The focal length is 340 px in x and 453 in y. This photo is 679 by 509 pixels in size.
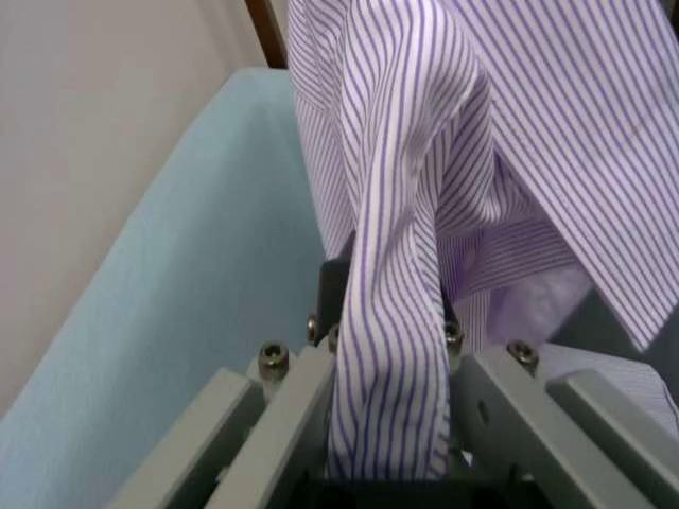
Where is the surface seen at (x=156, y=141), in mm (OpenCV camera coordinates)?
(-294, -141, 558)

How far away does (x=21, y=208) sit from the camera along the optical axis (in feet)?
1.260

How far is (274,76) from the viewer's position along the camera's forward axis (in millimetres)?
616

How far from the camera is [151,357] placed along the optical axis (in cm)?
39.9

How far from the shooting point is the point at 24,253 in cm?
38.4

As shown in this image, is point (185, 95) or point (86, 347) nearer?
point (86, 347)

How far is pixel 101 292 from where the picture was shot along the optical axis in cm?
38.6

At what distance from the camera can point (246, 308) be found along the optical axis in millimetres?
535

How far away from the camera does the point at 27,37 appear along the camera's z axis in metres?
0.400

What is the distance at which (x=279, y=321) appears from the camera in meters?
0.612

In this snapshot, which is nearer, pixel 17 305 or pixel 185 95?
pixel 17 305

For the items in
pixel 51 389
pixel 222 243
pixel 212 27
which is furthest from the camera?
pixel 212 27

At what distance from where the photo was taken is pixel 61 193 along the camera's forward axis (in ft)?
1.382

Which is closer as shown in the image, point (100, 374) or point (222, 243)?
point (100, 374)

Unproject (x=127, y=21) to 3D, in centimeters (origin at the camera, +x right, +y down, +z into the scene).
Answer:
(-31.9, -26.9, 52.1)

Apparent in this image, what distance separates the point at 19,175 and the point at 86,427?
0.227 meters

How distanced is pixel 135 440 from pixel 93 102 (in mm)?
341

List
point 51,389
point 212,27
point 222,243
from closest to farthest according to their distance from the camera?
1. point 51,389
2. point 222,243
3. point 212,27

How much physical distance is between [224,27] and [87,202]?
42.6cm

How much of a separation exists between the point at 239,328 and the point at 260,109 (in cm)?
27.9

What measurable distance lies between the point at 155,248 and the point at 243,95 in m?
0.263

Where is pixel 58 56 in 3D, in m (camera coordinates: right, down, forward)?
(-0.350, -0.189, 0.430)

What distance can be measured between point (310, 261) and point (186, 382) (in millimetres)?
322
